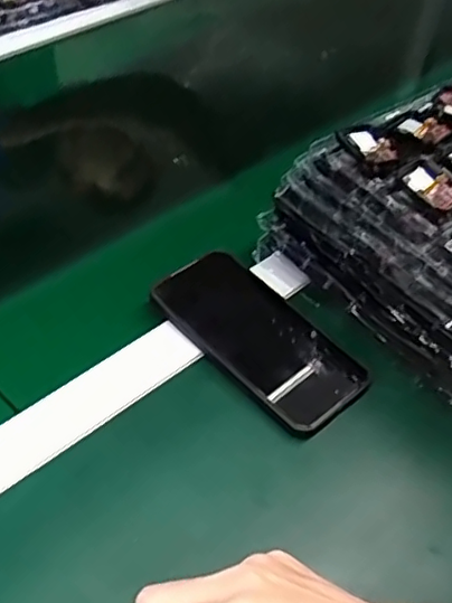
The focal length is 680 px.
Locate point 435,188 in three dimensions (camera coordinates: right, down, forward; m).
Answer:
(0.137, -0.072, 0.466)

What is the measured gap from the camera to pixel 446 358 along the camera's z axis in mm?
455

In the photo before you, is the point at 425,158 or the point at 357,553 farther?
the point at 425,158

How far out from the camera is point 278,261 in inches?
21.46

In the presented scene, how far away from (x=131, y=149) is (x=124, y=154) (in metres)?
0.021

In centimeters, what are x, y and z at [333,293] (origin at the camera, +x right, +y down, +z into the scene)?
(8.0, -0.5, 51.4)

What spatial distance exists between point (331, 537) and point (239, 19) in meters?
1.060

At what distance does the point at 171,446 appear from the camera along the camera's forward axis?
1.485ft

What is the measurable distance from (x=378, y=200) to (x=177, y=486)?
235mm

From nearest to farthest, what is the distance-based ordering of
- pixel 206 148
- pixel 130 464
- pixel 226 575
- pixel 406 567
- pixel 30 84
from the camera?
pixel 226 575 < pixel 406 567 < pixel 130 464 < pixel 206 148 < pixel 30 84

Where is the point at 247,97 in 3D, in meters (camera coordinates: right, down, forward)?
(0.028, -0.270, 0.956)

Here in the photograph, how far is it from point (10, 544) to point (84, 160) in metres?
1.030

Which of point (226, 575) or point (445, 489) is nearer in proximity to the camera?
point (226, 575)

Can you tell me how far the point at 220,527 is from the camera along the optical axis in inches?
17.59

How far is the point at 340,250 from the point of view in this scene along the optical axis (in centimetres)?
49.1

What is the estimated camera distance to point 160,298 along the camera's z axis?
1.651 feet

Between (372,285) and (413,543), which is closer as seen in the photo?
(413,543)

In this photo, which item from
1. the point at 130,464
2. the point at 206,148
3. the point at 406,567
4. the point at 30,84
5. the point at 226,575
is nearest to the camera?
the point at 226,575

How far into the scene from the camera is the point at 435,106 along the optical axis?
0.546 meters

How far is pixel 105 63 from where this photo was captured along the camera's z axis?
157.8cm

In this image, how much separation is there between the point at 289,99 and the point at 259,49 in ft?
1.451

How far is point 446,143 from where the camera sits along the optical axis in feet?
1.640

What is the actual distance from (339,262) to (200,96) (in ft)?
1.895
